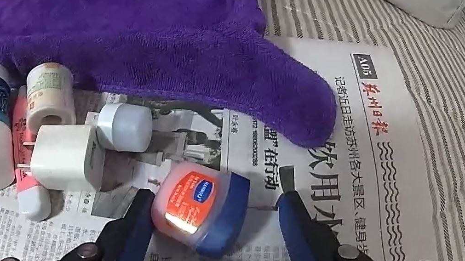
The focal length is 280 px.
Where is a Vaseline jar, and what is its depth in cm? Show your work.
Location: (201, 210)
Edge pixels: (156, 194), (243, 222)
Span in pixels = sqrt((243 - 156)^2 + (222 - 194)^2) = 91 px
Physical span ≈ 3.6 cm
Depth = focal length * physical span / span in pixels = 280 * 3.6 / 91 = 11.1 cm
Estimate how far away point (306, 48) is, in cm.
17.2
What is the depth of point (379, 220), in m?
0.12
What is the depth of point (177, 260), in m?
0.11
